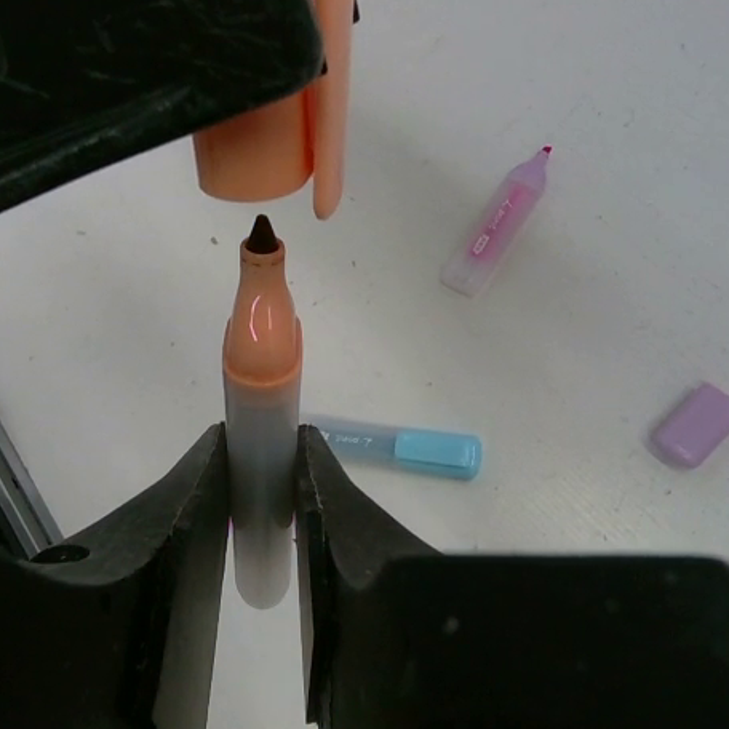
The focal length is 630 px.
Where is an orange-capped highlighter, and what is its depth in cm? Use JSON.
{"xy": [264, 330], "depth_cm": 10.4}
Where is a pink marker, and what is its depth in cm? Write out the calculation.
Position in the image: (470, 267)
Endpoints: (455, 289), (549, 154)
Size in the image = √((549 - 455)² + (289 - 154)²) = 165 px
Physical size ≈ 10.1 cm
Distance from the camera = focal length × physical size / size in the image = 630 × 10.1 / 165 = 38.6 cm
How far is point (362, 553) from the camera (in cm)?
7.6
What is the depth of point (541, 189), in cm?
37.2
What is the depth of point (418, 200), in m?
0.40
